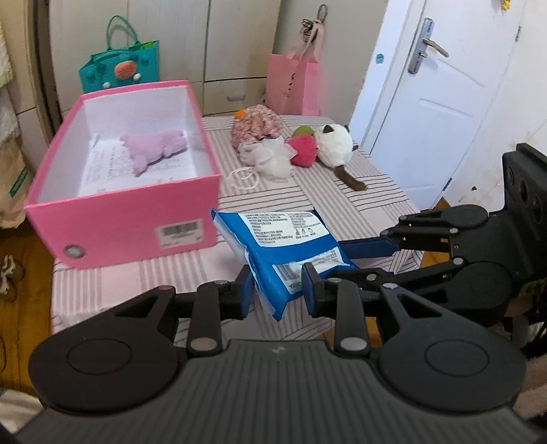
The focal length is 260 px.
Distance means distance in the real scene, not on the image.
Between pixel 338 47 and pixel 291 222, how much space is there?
0.82 meters

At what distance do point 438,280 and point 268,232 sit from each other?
0.406ft

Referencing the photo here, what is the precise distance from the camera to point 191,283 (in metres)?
0.26

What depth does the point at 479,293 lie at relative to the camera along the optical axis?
0.11m

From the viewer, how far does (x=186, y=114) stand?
16.85 inches

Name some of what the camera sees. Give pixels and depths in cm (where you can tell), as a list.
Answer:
- pink paper bag [294,85]: 91.0 cm
- teal tote bag [120,68]: 65.1 cm
- blue plastic wet-wipe packet [280,249]: 17.6 cm
- white mesh puff [270,159]
- pink furry ball [304,150]: 43.5 cm
- lilac plush toy [154,149]: 37.5 cm

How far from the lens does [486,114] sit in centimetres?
97.8

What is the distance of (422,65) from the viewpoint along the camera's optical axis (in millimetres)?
680

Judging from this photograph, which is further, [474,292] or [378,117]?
[378,117]

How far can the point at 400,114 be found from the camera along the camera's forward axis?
0.83 metres

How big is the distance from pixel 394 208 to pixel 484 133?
48.68 inches

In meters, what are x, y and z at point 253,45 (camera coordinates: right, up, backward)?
(-0.113, 0.805, -1.052)

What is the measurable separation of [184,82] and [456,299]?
47.8 cm

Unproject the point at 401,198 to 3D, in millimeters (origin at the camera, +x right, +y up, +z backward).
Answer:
(240, 24, -451)

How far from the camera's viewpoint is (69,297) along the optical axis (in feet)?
0.68

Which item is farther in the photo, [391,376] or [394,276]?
[394,276]

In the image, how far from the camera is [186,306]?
0.291ft

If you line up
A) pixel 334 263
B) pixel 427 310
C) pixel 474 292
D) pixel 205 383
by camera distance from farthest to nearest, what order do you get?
1. pixel 334 263
2. pixel 474 292
3. pixel 427 310
4. pixel 205 383
